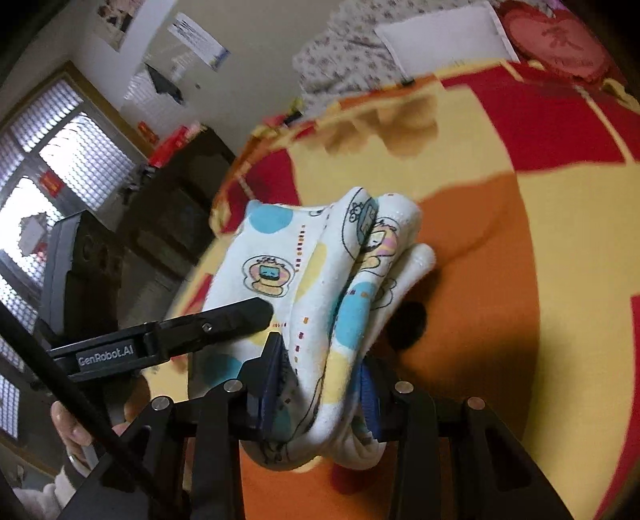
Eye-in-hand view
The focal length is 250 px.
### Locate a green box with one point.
not in frame

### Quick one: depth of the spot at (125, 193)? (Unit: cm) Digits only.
115.8

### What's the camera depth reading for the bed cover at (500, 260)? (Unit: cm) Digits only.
12.0

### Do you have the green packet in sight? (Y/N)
N

